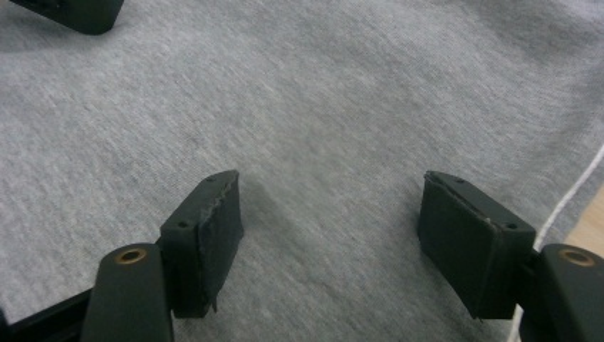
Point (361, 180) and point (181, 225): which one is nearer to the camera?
point (181, 225)
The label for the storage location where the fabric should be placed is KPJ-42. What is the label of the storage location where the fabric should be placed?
KPJ-42
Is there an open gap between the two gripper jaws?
Yes, there is.
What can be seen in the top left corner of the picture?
It is a black object with a rounded corner, only partly in view.
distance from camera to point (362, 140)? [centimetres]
about 10.4 cm
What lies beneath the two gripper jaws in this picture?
A grey cloth lies beneath the gripper jaws.
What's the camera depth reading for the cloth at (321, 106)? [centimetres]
about 11.2 cm
